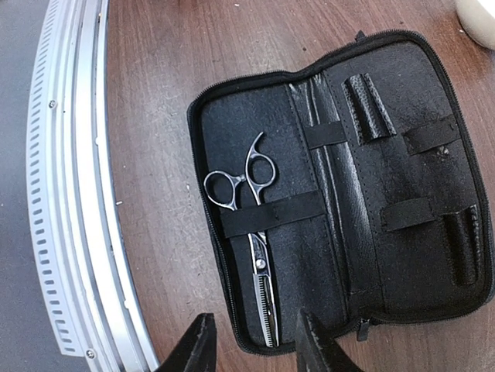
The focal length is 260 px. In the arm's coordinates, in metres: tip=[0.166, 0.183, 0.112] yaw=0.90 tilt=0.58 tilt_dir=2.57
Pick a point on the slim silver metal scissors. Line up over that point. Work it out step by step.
Slim silver metal scissors: pixel (261, 274)
Where the gripper would land: (264, 280)
Gap right in the image ≈ -0.002 m
Gap up in the image ≈ 0.005 m
Image right, in the arm's axes = (cos(yaw), sin(yaw)) = (cos(0.90), sin(0.90)) = (0.622, 0.783)
Image up, in the arm's axes = (-sin(yaw), cos(yaw)) = (-0.783, 0.622)
Move = gap right × image right + gap up × image up = -0.002 × (0.622, 0.783) + 0.005 × (-0.783, 0.622) = (-0.005, 0.002) m
Goal = tip + move = (0.166, 0.183) + (-0.005, 0.002) = (0.161, 0.185) m
Distance to move = √((-0.005)² + 0.002²) = 0.005 m
Lined up to begin with (within 0.02 m)? 0.005 < 0.02, so yes
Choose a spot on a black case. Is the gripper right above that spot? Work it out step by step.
Black case: pixel (373, 216)
Where the gripper would land: (264, 280)
Gap right in the image ≈ 0.083 m
Gap up in the image ≈ 0.044 m
Image right, in the arm's axes = (cos(yaw), sin(yaw)) = (cos(0.90), sin(0.90)) = (0.622, 0.783)
Image up, in the arm's axes = (-sin(yaw), cos(yaw)) = (-0.783, 0.622)
Move = gap right × image right + gap up × image up = 0.083 × (0.622, 0.783) + 0.044 × (-0.783, 0.622) = (0.017, 0.092) m
Goal = tip + move = (0.166, 0.183) + (0.017, 0.092) = (0.183, 0.275) m
Distance to move = √(0.017² + 0.092²) = 0.094 m
Lined up (within 0.02 m)? 0.094 ≥ 0.02, so no
